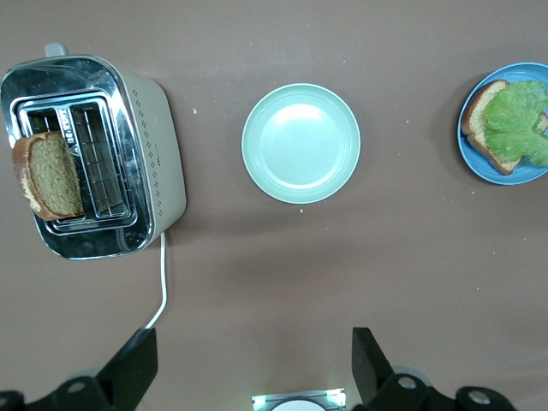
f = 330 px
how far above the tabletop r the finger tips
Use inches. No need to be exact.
approximately 17 inches
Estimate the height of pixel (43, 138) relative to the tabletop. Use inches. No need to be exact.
approximately 8 inches
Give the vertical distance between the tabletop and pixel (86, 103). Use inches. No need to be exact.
approximately 7 inches
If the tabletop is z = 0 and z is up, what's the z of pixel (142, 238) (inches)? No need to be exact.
approximately 7 inches
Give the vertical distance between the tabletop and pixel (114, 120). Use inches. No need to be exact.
approximately 7 inches
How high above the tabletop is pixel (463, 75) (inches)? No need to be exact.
approximately 0 inches
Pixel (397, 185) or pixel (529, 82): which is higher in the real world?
pixel (529, 82)
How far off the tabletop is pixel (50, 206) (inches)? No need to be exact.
approximately 8 inches
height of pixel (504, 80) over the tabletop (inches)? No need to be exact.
approximately 1 inch
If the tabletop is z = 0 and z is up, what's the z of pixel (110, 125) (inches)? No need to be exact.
approximately 7 inches
